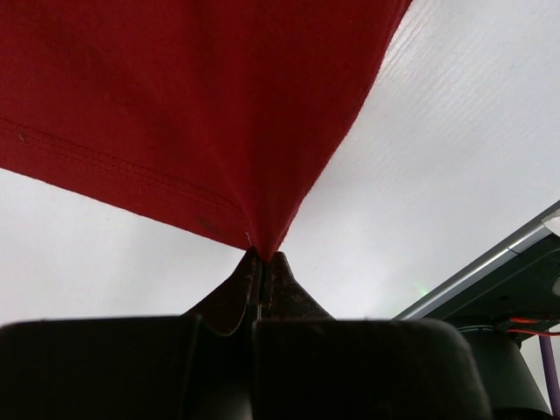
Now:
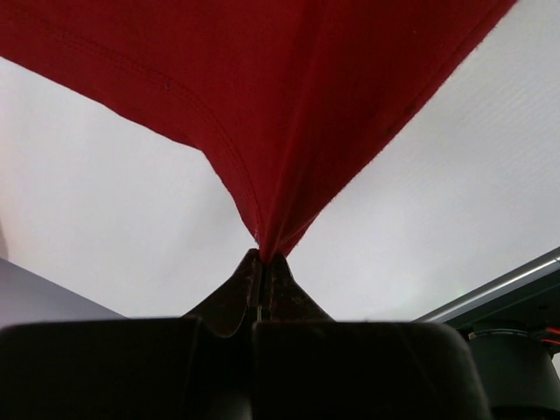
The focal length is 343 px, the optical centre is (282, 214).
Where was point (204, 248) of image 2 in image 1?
[143, 289]
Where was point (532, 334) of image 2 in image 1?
[500, 327]
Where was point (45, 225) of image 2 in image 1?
out of view
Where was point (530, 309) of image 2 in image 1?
[494, 301]
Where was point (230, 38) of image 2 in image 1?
[105, 60]
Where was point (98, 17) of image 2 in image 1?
out of view
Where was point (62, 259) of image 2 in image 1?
out of view
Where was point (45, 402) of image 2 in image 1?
on the gripper
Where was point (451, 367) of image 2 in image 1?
on the gripper
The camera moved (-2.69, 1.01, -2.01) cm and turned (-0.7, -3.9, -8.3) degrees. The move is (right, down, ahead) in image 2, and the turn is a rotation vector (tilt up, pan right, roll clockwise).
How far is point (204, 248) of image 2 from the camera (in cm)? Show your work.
Same point in image 1: (143, 289)
Lens distortion: small
Without the rotation = (143, 289) rotated by (0.7, 3.9, 8.3) degrees = (161, 264)
Parallax in x = 161 − 204 = -43 px
Pixels from centre = 161 − 282 = -121 px
Depth = (focal length × move right − pixels from centre × move ahead) / parallax = (343 × (-2.69) − (-121) × (-2.01)) / (-43) = (-922.67 − 243.21) / (-43) = -1165.88 / (-43) = 27.1 cm
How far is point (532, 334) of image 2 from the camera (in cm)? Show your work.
Same point in image 1: (500, 327)
Lens distortion: small
Without the rotation = (500, 327) rotated by (0.7, 3.9, 8.3) degrees = (514, 361)
Parallax in y = 361 − 334 = 27 px
Pixels from centre = 361 − 214 = 147 px
Depth = (focal length × move down − pixels from centre × move ahead) / parallax = (343 × 1.01 − 147 × (-2.01)) / 27 = (346.43 − (-295.47)) / 27 = 641.9 / 27 = 23.8 cm
